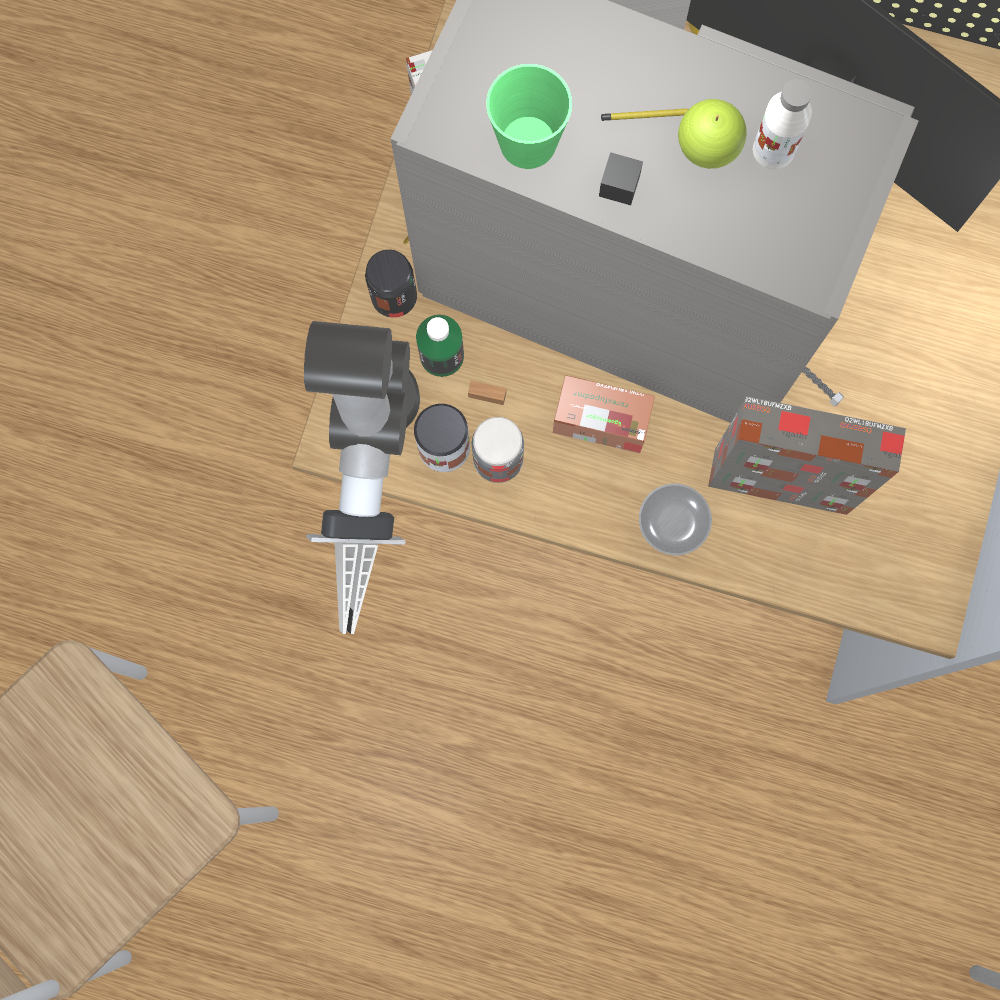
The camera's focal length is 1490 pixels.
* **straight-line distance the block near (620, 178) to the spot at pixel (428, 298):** 2ft.
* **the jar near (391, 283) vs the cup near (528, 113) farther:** The jar.
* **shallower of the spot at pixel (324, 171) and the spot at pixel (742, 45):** The spot at pixel (742, 45).
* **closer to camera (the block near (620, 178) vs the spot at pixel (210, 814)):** The block near (620, 178).
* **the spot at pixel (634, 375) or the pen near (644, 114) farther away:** The spot at pixel (634, 375).
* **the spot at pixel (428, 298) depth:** 7ft.
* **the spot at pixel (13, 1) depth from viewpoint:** 11ft.
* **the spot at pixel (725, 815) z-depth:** 9ft.
